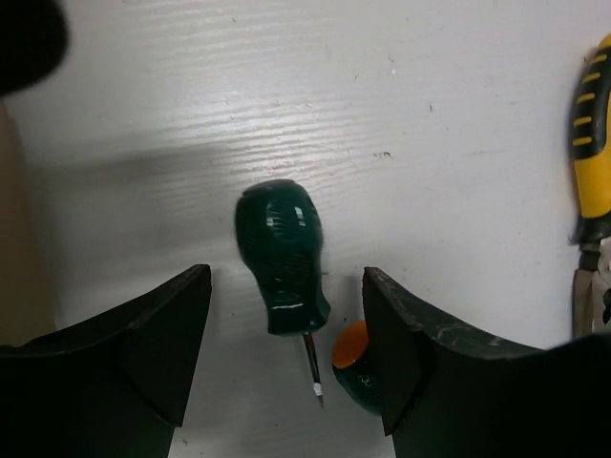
<question>What depth does the camera see the stubby green-handled screwdriver at <282, 250> at?
(A) 29.7cm
(B) 13.8cm</question>
<answer>B</answer>
<question>Looking at this photo, what's the depth of pixel <283, 295>?
(A) 14.3cm
(B) 6.8cm
(C) 3.3cm
(D) 29.8cm</question>
<answer>A</answer>
<question>Tell me if pixel <291, 15> is nearer to the camera than 30cm.
(A) No
(B) Yes</question>
<answer>B</answer>
<question>How far back from the lens is pixel <462, 81>?
(A) 7.1cm
(B) 17.4cm
(C) 4.5cm
(D) 11.1cm</question>
<answer>B</answer>
<question>Would you say pixel <359, 24> lies more than 9cm from where the camera is?
(A) No
(B) Yes</question>
<answer>B</answer>
<question>How far does the camera sit from pixel <85, 249>?
(A) 7.9cm
(B) 11.2cm
(C) 22.9cm
(D) 16.0cm</question>
<answer>D</answer>
<question>what's the real distance the stubby green-handled screwdriver at <282, 250> to pixel <94, 82>
(A) 7.8cm
(B) 3.9cm
(C) 11.0cm
(D) 5.6cm</question>
<answer>C</answer>
<question>What depth does the camera see pixel <227, 170> at?
(A) 5.3cm
(B) 9.4cm
(C) 16.5cm</question>
<answer>C</answer>
